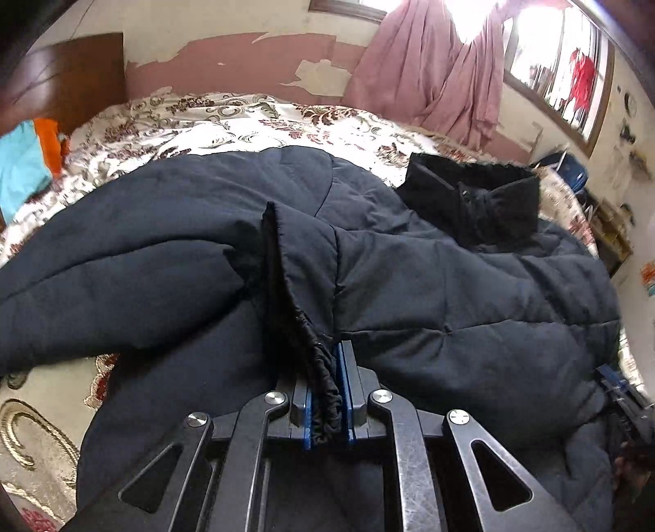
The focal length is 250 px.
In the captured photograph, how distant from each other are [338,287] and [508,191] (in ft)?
0.973

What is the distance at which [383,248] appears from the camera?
14.4cm

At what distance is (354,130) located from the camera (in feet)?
2.050

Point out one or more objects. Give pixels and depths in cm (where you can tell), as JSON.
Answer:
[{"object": "large dark navy padded jacket", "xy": [450, 286], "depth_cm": 15.0}, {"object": "gathered sleeve cuff", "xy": [323, 392], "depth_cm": 8.5}, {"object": "wooden headboard", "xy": [70, 78]}]

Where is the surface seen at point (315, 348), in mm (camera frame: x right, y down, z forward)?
(-3, 25, 94)

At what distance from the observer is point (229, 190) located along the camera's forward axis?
14.0cm

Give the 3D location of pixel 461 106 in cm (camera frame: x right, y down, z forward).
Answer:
(57.3, -74.2, 73.9)

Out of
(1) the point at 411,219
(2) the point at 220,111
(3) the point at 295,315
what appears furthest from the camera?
(2) the point at 220,111

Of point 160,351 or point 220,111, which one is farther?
point 220,111

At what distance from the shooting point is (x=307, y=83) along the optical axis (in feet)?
2.636

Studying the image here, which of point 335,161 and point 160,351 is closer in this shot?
point 160,351

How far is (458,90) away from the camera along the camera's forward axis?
2.267 ft

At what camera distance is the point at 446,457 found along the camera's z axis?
0.172 feet

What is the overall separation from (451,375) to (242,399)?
0.341 ft

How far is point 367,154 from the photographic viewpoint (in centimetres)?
38.1

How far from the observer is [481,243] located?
27.3cm

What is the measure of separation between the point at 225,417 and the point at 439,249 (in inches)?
6.45
